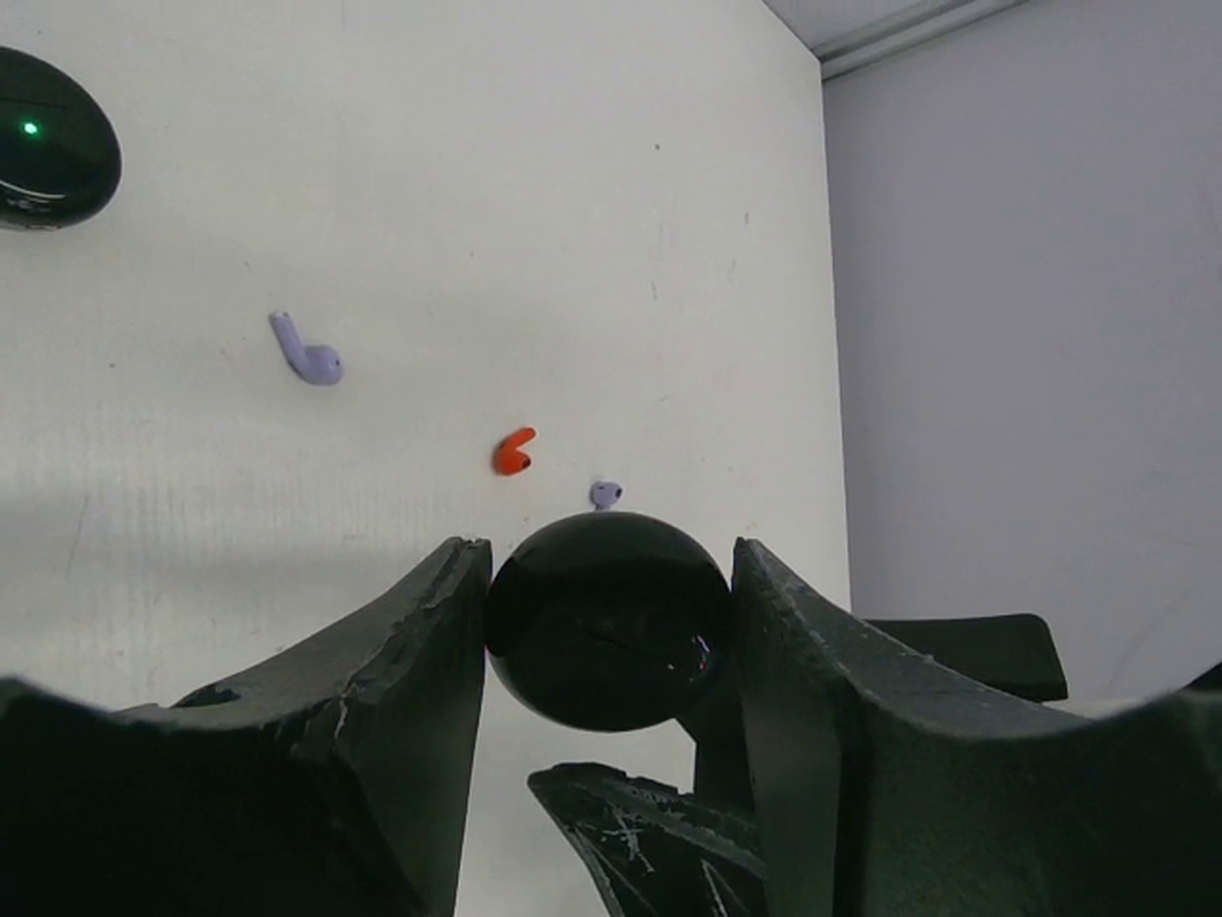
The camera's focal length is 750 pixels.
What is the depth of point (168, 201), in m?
0.25
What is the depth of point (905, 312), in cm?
69.8
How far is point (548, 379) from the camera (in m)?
0.39
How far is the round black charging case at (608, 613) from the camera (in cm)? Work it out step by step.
True size ≈ 4.3 cm
Opposite edges: (606, 512), (611, 732)
Apparent size = √((611 − 606)² + (732 − 512)²) = 220 px
Depth = focal length × true size / apparent size = 750 × 4.3 / 220 = 14.7 cm
